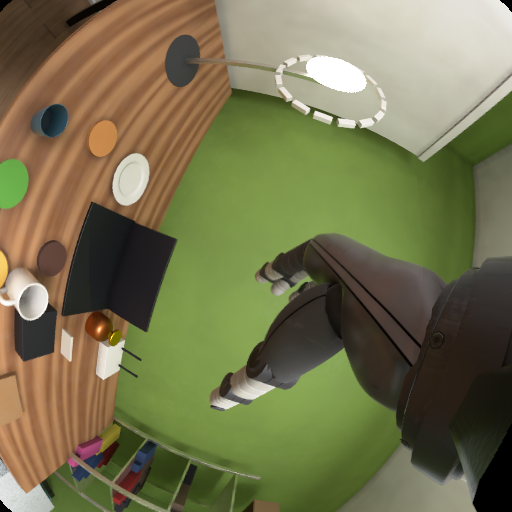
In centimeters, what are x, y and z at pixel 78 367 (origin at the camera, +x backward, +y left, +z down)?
(-53.5, 67.9, 42.7)

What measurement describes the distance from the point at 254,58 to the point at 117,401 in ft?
7.007

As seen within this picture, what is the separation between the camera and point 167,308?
3.308 feet

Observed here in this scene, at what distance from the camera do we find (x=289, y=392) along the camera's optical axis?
3.098 feet

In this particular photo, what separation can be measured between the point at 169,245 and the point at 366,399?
128.7 cm

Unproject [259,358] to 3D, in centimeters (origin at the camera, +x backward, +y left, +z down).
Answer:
(-9.0, -0.2, 4.7)

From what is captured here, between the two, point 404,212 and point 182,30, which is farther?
point 404,212

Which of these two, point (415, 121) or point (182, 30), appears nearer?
point (182, 30)

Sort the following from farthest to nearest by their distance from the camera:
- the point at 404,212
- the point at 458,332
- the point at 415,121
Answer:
the point at 404,212 → the point at 415,121 → the point at 458,332

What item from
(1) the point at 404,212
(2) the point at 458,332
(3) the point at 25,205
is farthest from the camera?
(1) the point at 404,212

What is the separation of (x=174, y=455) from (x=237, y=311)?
3.860 ft

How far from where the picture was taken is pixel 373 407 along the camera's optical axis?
907 millimetres

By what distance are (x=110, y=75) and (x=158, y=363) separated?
4.115 feet

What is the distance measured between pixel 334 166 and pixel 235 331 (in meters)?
1.010

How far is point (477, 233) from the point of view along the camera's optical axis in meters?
0.948

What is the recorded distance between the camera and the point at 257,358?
92 mm

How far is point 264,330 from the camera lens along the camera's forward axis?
0.982 m

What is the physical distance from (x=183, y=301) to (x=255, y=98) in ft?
4.250

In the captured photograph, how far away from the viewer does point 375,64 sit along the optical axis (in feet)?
1.720

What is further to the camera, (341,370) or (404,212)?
(404,212)

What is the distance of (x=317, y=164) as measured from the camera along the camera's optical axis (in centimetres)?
105.1

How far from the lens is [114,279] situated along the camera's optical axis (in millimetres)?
670

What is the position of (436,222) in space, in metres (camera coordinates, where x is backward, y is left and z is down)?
(-0.995, -1.139, -0.211)
